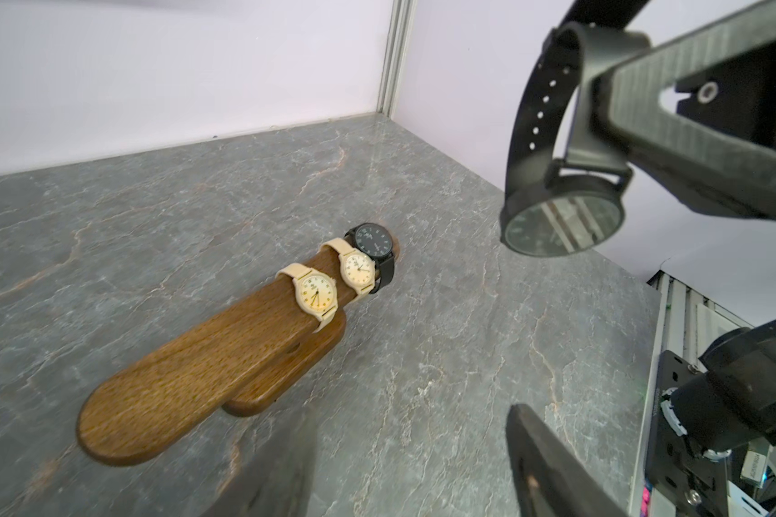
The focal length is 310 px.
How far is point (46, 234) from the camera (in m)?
0.320
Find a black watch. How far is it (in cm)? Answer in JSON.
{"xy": [368, 236], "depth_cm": 30.3}
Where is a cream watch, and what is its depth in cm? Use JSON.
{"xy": [313, 285], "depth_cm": 24.5}
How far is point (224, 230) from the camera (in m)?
0.384
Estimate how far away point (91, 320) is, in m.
0.272
